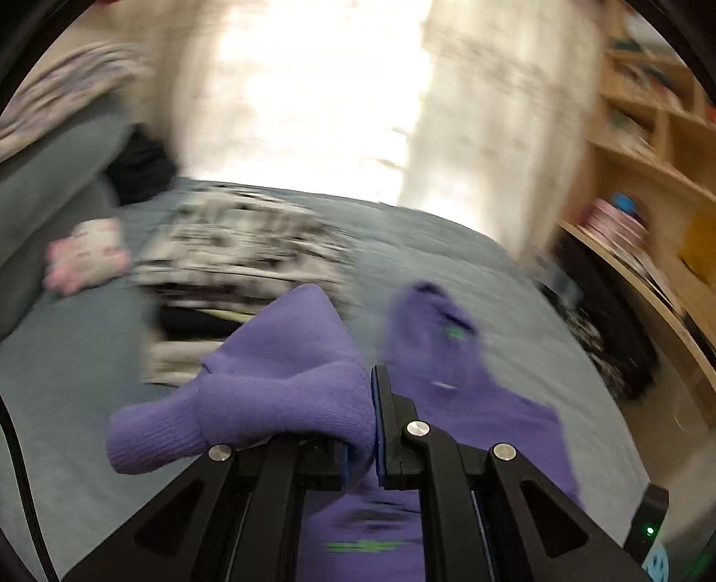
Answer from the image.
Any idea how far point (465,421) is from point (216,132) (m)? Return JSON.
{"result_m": 1.367}

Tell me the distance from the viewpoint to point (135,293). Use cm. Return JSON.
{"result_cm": 45.3}

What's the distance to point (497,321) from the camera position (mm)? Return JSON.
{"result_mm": 670}

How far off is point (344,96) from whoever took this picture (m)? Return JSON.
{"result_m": 0.982}

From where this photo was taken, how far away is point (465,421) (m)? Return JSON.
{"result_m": 0.398}

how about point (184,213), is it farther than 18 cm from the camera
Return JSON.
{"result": true}

